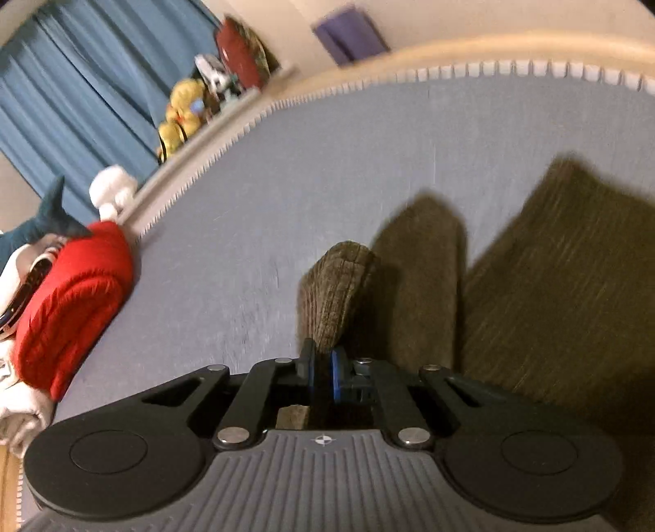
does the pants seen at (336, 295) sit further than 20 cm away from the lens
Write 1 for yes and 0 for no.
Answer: 0
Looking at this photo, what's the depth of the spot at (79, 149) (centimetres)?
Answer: 126.8 cm or so.
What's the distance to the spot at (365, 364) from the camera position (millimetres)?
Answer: It's roughly 96 mm from the lens.
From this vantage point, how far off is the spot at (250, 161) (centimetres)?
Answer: 79.4 cm from the camera.
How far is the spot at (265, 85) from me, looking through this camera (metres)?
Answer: It's 1.127 m away.
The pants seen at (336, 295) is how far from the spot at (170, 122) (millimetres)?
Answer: Roughly 1471 mm.
